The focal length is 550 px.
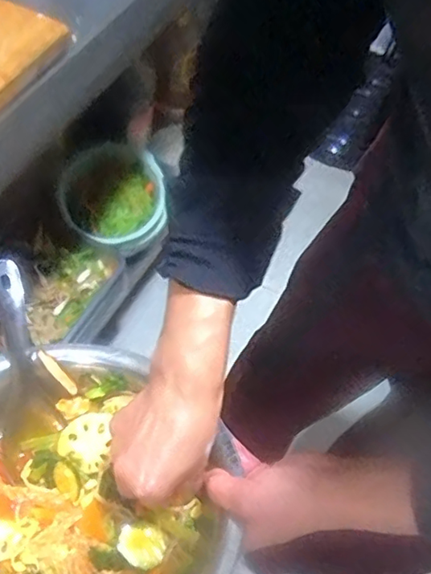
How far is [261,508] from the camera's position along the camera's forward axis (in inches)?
14.32

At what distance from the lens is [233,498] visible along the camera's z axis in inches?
14.70

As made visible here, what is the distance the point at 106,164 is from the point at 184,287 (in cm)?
97.5

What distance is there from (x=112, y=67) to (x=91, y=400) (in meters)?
0.454

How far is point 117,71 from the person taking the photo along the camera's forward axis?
2.503 ft

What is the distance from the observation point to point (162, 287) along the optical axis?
147.4cm

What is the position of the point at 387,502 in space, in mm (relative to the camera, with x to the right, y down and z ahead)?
(102, 133, 344)

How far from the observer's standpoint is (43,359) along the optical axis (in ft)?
1.548

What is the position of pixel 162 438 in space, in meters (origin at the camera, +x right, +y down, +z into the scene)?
(-0.037, 0.104, 0.364)

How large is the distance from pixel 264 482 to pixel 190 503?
0.279ft

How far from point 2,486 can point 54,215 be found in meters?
0.846

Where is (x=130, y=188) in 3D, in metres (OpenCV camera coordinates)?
(-0.195, -0.205, 1.247)

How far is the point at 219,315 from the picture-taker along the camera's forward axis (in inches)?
14.32

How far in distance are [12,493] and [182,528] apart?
0.154 m

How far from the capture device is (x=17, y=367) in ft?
1.551

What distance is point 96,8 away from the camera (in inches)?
27.41

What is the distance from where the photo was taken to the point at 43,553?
40.5cm
